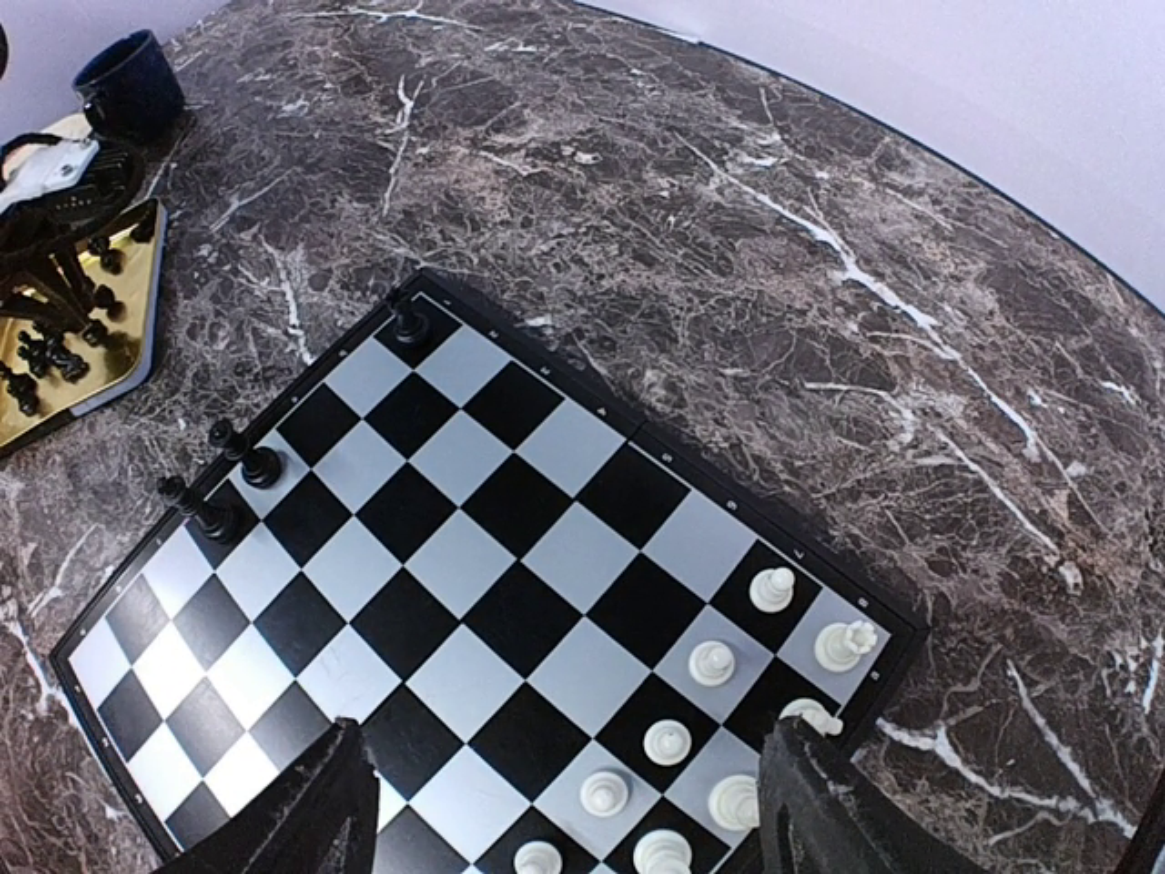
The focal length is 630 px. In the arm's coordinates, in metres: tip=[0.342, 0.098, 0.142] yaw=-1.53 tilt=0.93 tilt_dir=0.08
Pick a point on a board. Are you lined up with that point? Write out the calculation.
Board: pixel (519, 610)
Spot straight below the gripper: (592, 747)
Gap right in the image ≈ -0.026 m
Gap up in the image ≈ 0.050 m
Image right, in the arm's axes = (cos(yaw), sin(yaw)) = (cos(-1.53), sin(-1.53)) = (0.041, -0.999)
Image up, in the arm's axes = (-sin(yaw), cos(yaw)) = (0.999, 0.041)
Move = gap right * image right + gap up * image up = -0.026 * (0.041, -0.999) + 0.050 * (0.999, 0.041) = (0.049, 0.028) m
New position = tip + move = (0.342, 0.098) + (0.049, 0.028) = (0.391, 0.126) m
Distance to move = sqrt(0.049^2 + 0.028^2) = 0.056 m
Lined up (within 0.02 m)? 0.056 >= 0.02, so no
